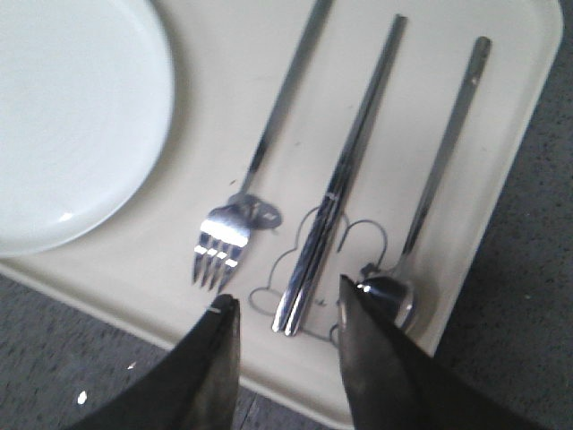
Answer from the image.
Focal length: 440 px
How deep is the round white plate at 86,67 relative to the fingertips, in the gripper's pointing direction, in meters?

approximately 0.160 meters

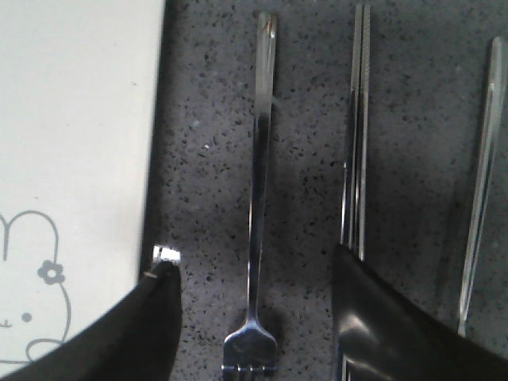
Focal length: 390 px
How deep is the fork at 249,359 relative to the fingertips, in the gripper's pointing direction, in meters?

approximately 0.045 meters

